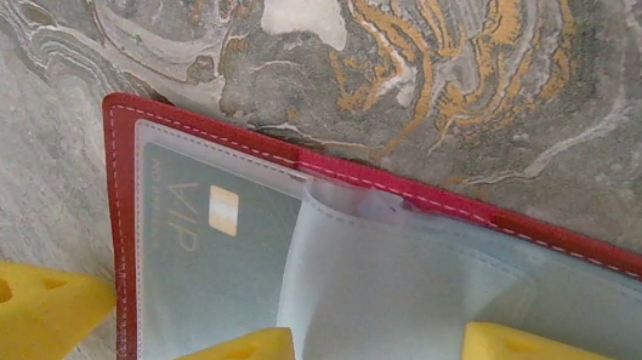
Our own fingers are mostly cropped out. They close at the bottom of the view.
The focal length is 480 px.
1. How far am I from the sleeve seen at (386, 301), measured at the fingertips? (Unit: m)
About 0.009 m straight-line.
